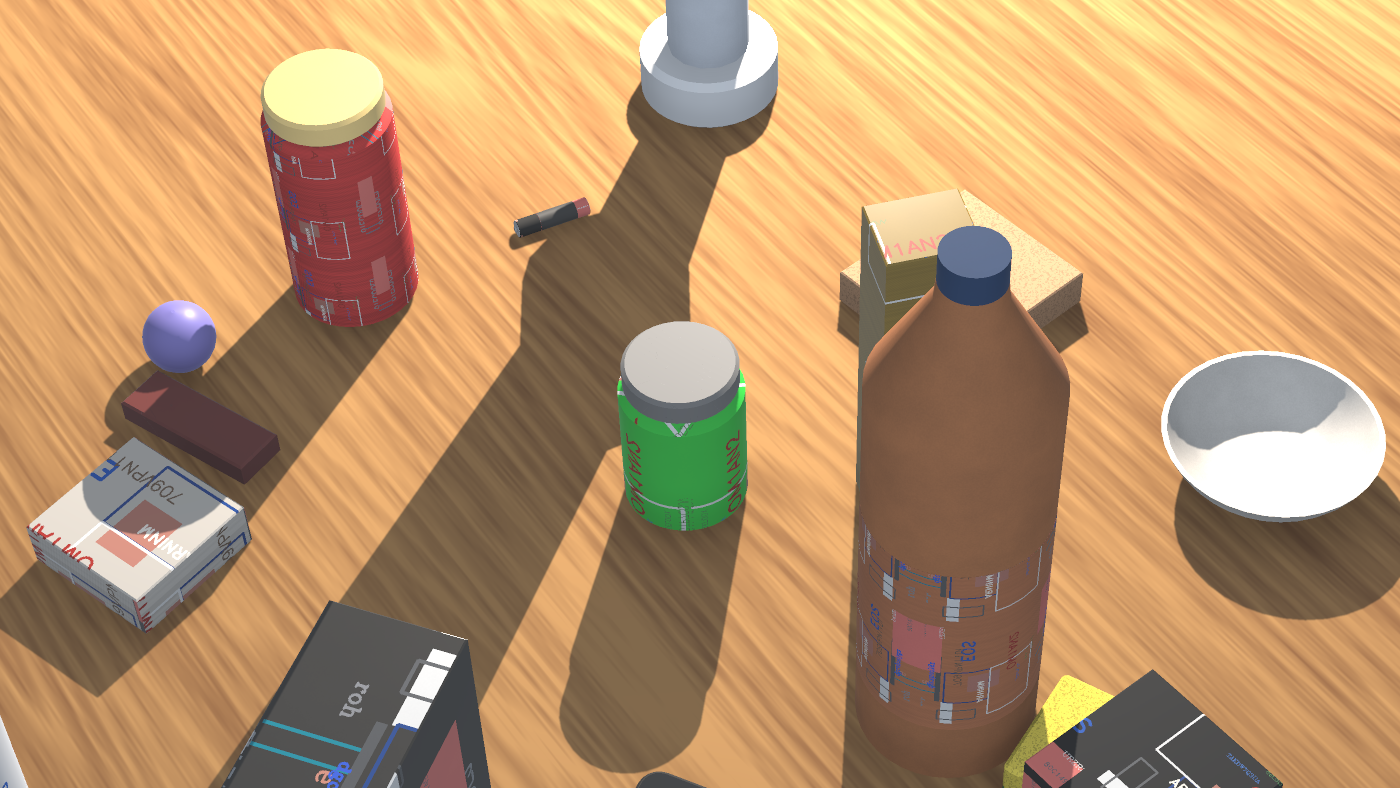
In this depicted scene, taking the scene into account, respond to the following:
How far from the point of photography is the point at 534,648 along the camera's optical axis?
132.9 centimetres

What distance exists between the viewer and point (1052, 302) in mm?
1456

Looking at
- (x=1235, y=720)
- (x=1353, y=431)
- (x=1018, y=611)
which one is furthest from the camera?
(x=1353, y=431)

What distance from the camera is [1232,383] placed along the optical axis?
141.0 centimetres

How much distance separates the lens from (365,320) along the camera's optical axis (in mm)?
1472

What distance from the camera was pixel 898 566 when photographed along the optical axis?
1.17 meters

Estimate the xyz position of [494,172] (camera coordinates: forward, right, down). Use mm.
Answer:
(1563, -121, -130)

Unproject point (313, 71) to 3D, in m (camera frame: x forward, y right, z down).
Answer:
(1.397, -0.203, -0.170)

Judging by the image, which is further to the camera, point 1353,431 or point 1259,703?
point 1353,431

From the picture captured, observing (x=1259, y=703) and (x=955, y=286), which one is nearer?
(x=955, y=286)

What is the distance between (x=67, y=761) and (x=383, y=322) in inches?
12.57

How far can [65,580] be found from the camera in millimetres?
1367

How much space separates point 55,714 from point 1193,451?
59.6 centimetres

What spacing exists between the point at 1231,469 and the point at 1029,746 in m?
0.22

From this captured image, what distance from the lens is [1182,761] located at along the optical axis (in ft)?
3.43

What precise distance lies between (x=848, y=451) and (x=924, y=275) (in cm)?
20.1

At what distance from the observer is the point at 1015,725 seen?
1.26 metres
